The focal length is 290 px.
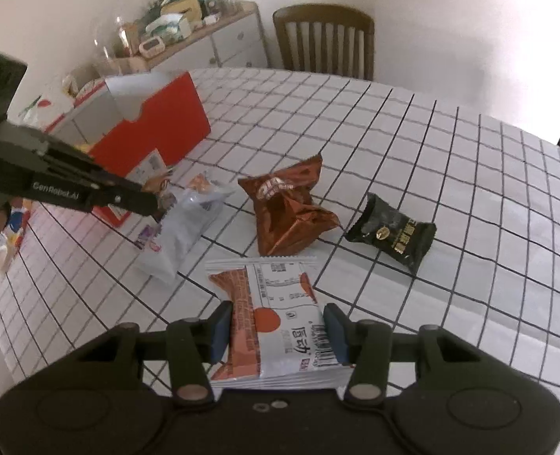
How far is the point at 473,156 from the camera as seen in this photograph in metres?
0.301

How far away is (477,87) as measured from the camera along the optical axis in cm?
77.4

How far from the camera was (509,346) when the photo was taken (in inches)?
6.73

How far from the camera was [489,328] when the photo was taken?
0.608 feet

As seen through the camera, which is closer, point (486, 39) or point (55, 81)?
point (486, 39)

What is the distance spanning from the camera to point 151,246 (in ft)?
0.834

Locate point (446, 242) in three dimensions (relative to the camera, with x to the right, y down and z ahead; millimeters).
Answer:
(155, 13, 241)

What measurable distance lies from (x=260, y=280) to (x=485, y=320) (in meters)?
0.194

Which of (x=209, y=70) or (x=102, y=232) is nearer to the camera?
(x=102, y=232)

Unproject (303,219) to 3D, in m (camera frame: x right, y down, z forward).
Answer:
(0.019, -0.007, 0.242)

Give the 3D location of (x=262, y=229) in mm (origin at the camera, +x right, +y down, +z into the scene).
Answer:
(-15, 2, 250)

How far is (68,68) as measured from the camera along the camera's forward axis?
0.703m

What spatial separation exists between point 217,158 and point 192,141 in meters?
0.058

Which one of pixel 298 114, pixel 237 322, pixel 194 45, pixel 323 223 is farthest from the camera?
pixel 194 45

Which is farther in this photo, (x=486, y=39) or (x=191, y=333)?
(x=486, y=39)

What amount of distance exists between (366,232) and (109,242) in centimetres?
29.4

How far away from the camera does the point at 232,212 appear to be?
0.308 m

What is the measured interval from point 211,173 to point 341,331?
29.8 cm

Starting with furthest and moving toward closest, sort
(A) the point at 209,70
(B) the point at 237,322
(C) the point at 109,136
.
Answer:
(A) the point at 209,70 > (C) the point at 109,136 > (B) the point at 237,322

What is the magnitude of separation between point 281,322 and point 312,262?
5.39 inches

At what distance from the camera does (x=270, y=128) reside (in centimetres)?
39.2

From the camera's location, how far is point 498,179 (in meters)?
0.273

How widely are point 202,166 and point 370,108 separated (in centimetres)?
25.1
